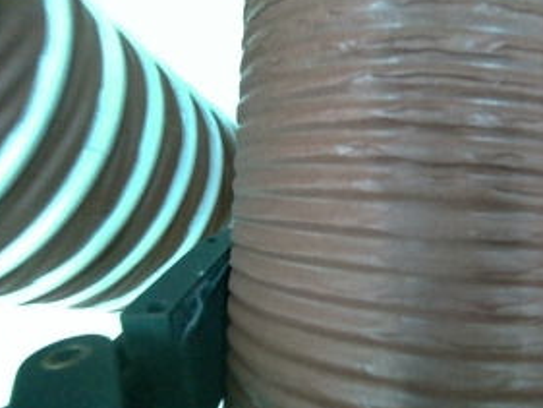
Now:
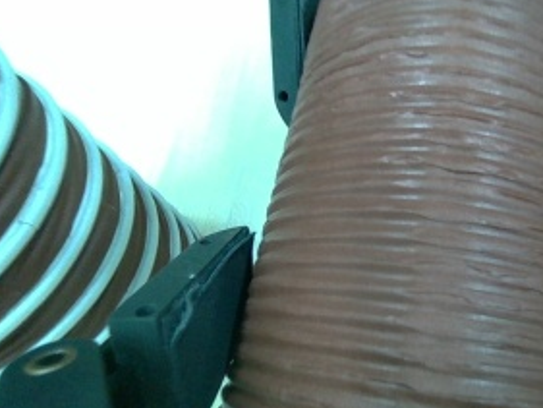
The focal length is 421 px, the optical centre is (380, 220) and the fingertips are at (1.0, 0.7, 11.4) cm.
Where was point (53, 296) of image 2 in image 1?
[131, 220]
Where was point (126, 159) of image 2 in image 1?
[183, 77]
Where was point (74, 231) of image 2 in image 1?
[141, 155]
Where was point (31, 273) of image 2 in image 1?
[108, 198]
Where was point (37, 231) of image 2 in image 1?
[107, 157]
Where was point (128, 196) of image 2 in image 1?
[189, 116]
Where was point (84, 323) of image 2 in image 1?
[161, 244]
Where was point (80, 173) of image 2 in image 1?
[140, 94]
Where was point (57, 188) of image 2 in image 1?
[120, 111]
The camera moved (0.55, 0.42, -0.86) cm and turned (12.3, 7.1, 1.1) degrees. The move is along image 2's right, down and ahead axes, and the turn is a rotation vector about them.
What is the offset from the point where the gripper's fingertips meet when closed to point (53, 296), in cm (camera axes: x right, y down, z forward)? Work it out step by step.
In image 1: (131, 220)
Lens distortion: small
Corrected for the turn = (131, 220) rotated by (-12.3, -7.1, -1.1) degrees = (47, 322)
Parallax in y = 322 − 296 = 26 px
Pixels from centre = 322 − 220 = 102 px
Depth = (focal length × move down − pixels from centre × move ahead) ÷ parallax = (421 × 0.42 − 102 × (-0.86)) ÷ 26 = (176.82 − (-87.72)) ÷ 26 = 264.54 ÷ 26 = 10.2 cm
Right of the camera = (x − centre x) × depth ÷ focal length = (53 − 380) × 10.2 ÷ 421 = -7.9 cm
Down from the camera = (y − centre y) × depth ÷ focal length = (296 − 220) × 10.2 ÷ 421 = 1.8 cm
Offset = (right, down, depth) − fingertips = (-7.9, 1.8, 10.2) − (1.0, 0.7, 11.4) = (-8.9, 1.1, -1.2) cm
Is that point where the fingertips would close? no
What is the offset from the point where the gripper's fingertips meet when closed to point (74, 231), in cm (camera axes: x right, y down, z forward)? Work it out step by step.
In image 1: (141, 155)
Lens distortion: small
Corrected for the turn = (141, 155) rotated by (-12.3, -7.1, -1.1) degrees = (69, 250)
Parallax in y = 250 − 231 = 19 px
Pixels from centre = 250 − 220 = 30 px
Depth = (focal length × move down − pixels from centre × move ahead) ÷ parallax = (421 × 0.42 − 30 × (-0.86)) ÷ 19 = (176.82 − (-25.8)) ÷ 19 = 202.62 ÷ 19 = 10.7 cm
Right of the camera = (x − centre x) × depth ÷ focal length = (74 − 380) × 10.7 ÷ 421 = -7.8 cm
Down from the camera = (y − centre y) × depth ÷ focal length = (231 − 220) × 10.7 ÷ 421 = 0.3 cm
Offset = (right, down, depth) − fingertips = (-7.8, 0.3, 10.7) − (1.0, 0.7, 11.4) = (-8.8, -0.4, -0.7) cm
Is that point where the fingertips would close? no
